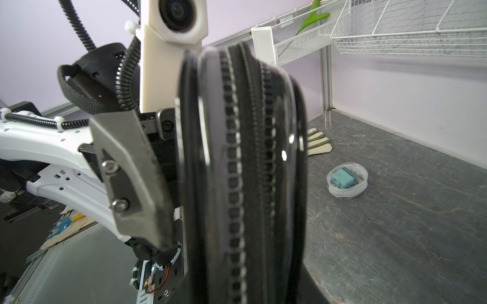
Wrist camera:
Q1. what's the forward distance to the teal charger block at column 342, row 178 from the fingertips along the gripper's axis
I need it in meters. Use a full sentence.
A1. The fingertips would come level with the teal charger block at column 342, row 178 after a forward move of 0.303 meters.

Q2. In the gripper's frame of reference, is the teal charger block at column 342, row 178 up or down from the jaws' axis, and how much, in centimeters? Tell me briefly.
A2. It's 17.8 centimeters down in the gripper's frame.

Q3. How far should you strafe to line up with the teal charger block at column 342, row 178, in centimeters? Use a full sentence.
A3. In the left-right direction, the teal charger block at column 342, row 178 is displaced from the claw by 25.1 centimeters to the right.

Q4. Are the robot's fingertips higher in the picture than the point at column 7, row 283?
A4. Yes.

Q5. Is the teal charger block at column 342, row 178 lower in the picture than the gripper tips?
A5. No.

